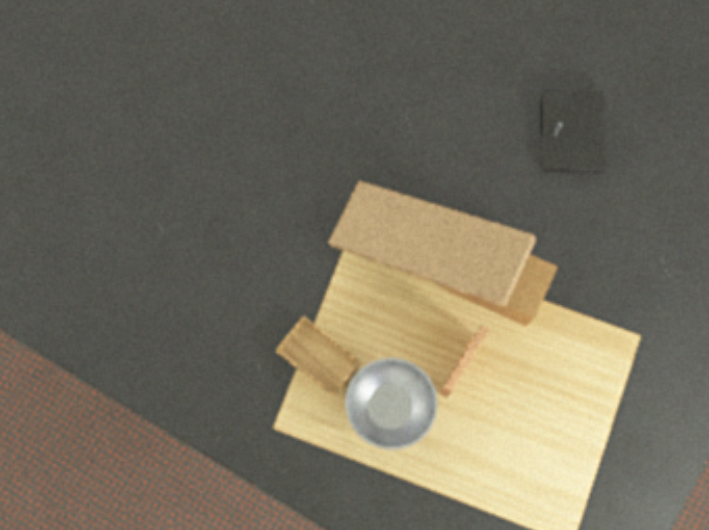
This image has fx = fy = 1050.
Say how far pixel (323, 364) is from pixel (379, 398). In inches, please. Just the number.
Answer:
2.7
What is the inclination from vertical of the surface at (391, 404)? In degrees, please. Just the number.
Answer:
90
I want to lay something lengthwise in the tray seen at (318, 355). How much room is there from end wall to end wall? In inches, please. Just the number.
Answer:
2.9
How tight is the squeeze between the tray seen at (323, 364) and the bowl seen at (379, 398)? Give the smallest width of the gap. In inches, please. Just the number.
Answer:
0.6
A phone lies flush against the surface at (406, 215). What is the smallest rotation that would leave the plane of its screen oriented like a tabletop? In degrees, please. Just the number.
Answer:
21
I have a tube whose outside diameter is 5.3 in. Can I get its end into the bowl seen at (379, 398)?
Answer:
no
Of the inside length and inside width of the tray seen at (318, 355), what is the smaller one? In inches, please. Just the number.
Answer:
1.7
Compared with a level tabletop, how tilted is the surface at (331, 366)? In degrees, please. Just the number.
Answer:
1
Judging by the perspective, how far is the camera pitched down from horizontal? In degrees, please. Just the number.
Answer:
76
